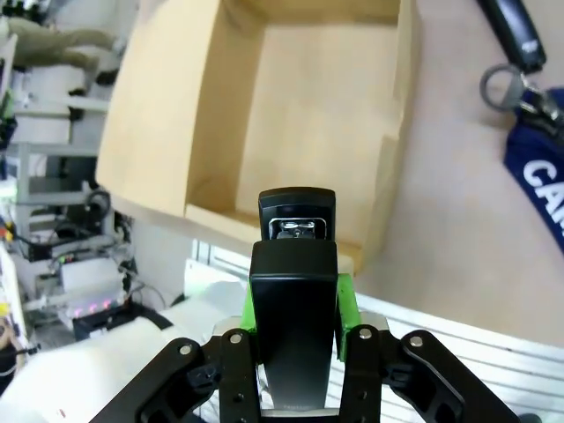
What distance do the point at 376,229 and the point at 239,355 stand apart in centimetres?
17.6

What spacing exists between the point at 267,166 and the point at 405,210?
156 millimetres

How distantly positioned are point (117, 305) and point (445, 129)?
7.315ft

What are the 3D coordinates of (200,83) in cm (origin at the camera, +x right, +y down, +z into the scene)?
(-8.0, -13.1, 28.9)

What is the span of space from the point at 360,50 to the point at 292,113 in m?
0.099

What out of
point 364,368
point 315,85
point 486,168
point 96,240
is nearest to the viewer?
point 364,368

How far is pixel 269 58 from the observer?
1.111 ft

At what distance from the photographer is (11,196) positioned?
1.244 m

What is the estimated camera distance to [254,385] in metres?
0.085

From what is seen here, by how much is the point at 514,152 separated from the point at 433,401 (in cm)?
22.2

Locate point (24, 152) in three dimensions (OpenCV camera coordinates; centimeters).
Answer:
(-131.0, -33.0, 123.7)

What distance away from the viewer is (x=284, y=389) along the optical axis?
127 millimetres

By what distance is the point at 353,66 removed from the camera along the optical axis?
0.294 metres

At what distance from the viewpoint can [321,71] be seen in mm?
311

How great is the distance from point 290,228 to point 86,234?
213.4 centimetres

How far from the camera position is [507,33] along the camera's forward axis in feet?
0.642

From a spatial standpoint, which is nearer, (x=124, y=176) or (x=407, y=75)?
(x=407, y=75)

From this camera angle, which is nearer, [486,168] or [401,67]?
[401,67]

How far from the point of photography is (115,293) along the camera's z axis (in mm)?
1951

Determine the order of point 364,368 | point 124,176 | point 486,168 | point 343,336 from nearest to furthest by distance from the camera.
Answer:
point 364,368
point 343,336
point 486,168
point 124,176

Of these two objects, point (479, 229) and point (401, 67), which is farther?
point (479, 229)

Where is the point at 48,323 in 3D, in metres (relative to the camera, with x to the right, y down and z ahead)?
(-1.571, 0.711, 1.673)

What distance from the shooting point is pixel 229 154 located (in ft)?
1.146
